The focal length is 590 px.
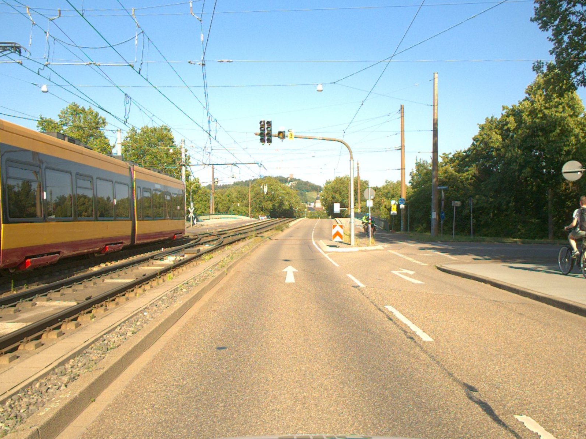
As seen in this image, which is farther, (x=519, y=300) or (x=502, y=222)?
(x=502, y=222)

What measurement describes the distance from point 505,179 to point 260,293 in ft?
127

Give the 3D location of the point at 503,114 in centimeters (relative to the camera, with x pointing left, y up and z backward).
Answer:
(-1690, 803, -4747)

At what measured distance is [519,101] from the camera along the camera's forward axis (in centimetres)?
4816

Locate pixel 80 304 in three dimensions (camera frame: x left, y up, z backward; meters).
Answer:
(3.54, -1.35, -9.84)

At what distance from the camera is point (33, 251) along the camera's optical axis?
13.6m

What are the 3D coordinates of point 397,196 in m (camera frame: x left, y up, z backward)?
(-10.09, 2.16, -57.17)

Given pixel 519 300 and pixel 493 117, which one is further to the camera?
pixel 493 117

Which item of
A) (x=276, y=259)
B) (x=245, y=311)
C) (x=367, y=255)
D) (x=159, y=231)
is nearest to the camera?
(x=245, y=311)

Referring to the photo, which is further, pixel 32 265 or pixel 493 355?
pixel 32 265

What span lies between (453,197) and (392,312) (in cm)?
4219

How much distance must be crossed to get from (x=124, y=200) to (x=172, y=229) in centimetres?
755

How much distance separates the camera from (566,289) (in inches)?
463

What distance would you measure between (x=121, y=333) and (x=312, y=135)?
79.6 ft

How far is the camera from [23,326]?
8392mm

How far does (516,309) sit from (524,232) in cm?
3807

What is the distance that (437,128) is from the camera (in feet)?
142

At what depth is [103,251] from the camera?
20.0 metres

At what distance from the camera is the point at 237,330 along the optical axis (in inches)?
320

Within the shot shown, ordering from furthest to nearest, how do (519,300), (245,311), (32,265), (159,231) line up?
(159,231)
(32,265)
(519,300)
(245,311)

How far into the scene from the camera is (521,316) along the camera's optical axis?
367 inches

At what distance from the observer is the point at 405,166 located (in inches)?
2219

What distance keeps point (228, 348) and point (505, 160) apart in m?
40.2
